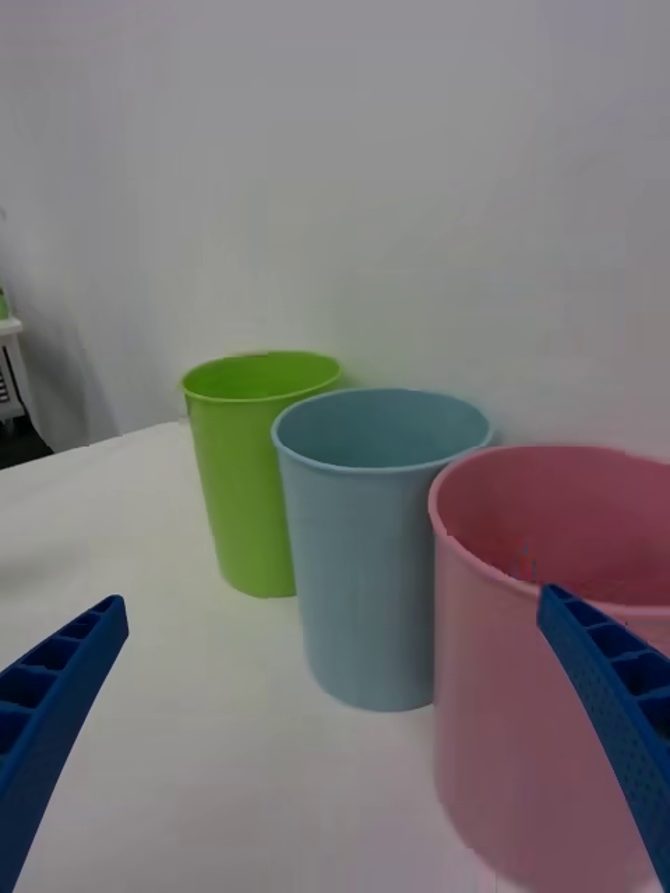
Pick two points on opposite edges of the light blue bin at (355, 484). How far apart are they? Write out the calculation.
True size ≈ 26.2 cm
Edge pixels: (324, 687), (391, 389)
Size in pixels = √((391 − 324)² + (687 − 389)²) = 305 px
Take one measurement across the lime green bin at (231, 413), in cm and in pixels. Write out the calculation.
True size ≈ 26.7 cm
Edge pixels: (258, 353), (286, 594)
Size in pixels = √((286 − 258)² + (594 − 353)²) = 243 px
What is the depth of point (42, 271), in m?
1.751
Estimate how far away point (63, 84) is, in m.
1.044
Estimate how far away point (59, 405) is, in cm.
231.3
